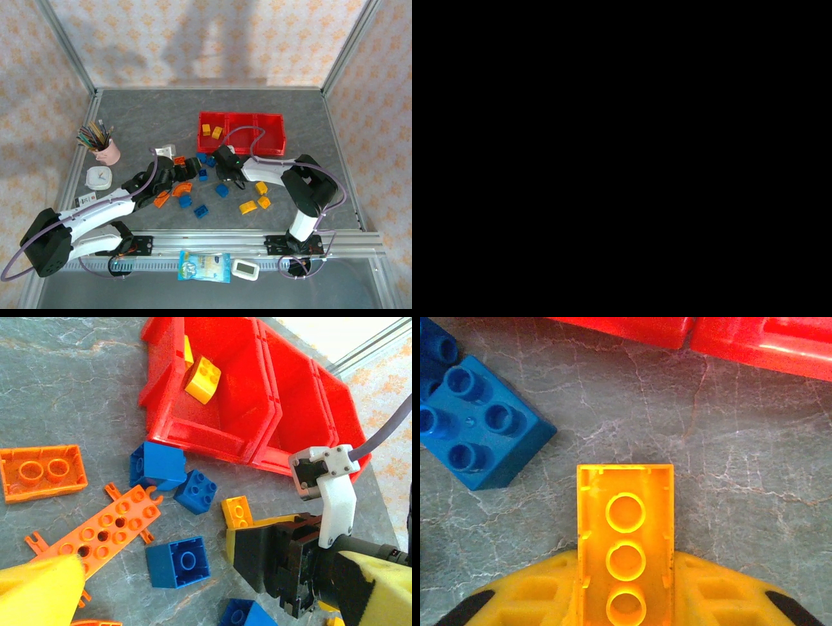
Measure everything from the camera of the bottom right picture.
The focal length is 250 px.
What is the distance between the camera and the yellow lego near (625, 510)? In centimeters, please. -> It's 8.5 cm away.
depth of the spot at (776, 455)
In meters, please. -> It's about 0.094 m away.
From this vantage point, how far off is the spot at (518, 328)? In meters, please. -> It's roughly 0.098 m from the lens.
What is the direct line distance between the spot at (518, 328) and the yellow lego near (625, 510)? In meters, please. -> They're about 0.082 m apart.
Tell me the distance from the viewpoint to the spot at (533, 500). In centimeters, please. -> Around 9.7 cm.
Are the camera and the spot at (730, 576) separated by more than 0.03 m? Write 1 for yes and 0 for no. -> 1
